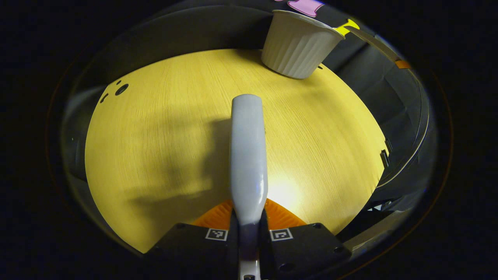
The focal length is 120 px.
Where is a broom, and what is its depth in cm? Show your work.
Position in the image: (248, 155)
Opposite edges: (230, 187), (267, 187)
Size in pixels = 267 - 230 = 37 px
Real size ≈ 3.1 cm
Distance from the camera = focal length * real size / size in pixels = 120 * 3.1 / 37 = 10.1 cm
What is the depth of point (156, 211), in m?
0.108
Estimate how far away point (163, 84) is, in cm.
18.3
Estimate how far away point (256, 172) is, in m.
0.101
